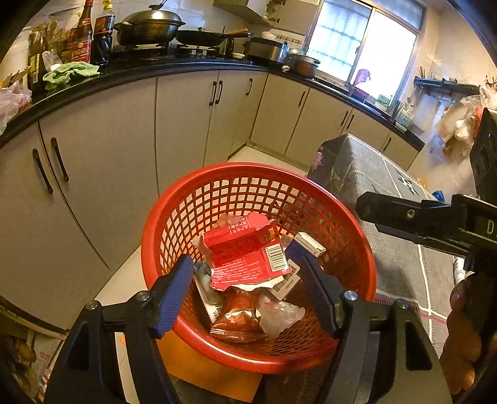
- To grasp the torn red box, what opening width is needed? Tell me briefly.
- About 7.8 centimeters across.
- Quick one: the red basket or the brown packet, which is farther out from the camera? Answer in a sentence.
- The red basket lies farther out.
